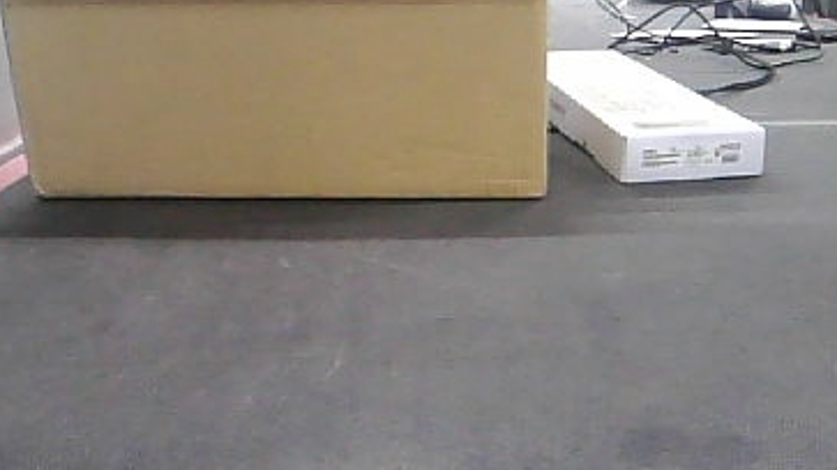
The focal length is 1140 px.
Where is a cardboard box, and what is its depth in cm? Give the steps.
Position in the image: (243, 49)
Endpoints: (10, 49), (545, 49)
Span in the image = 545 - 10 = 535 px
Real span ≈ 44.2 cm
Depth = focal length * real span / span in the image = 1140 * 44.2 / 535 = 94.2 cm
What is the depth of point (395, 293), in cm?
77.2
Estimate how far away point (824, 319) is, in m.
0.717
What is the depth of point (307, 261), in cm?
84.1
